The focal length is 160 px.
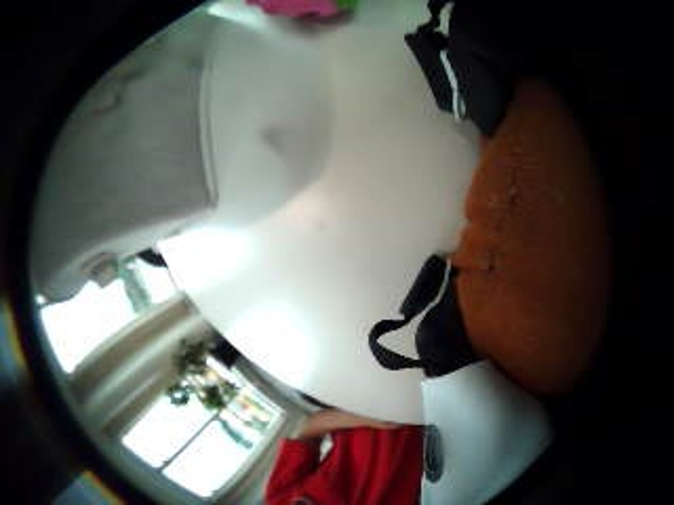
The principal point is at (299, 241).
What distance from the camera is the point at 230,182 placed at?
99 mm

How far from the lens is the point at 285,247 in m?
0.099

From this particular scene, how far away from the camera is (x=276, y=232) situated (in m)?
0.098

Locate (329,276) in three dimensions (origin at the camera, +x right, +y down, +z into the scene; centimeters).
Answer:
(1.8, 2.1, 9.3)

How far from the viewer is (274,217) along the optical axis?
0.311ft

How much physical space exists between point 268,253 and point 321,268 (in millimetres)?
36

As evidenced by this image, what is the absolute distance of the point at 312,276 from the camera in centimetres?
9.8

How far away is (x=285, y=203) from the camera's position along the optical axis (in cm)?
8.9

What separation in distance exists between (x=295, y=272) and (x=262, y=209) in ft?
0.146

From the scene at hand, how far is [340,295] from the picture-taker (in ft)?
0.309

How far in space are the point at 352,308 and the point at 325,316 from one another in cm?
2.2

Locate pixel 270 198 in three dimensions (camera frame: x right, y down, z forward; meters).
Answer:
(-0.017, -0.025, 0.092)

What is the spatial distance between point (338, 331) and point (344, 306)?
0.026 meters

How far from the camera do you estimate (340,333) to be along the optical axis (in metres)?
0.106

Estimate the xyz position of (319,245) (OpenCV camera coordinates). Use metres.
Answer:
(0.011, 0.002, 0.089)

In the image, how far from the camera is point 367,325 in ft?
0.304

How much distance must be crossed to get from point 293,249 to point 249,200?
0.041m
